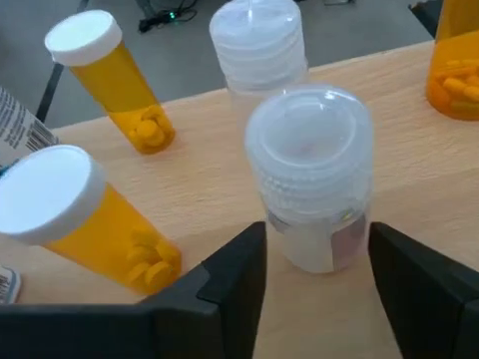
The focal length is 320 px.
Would a 0.9cm slot accommodate the orange medicine bottle at (55,207) widthwise?
no
How long is the orange medicine bottle at (55,207) please, in cm? Roughly is fine. Number only.
6
Estimate depth: the orange medicine bottle at (55,207). I need it in cm. Roughly is fine. Number only.
7
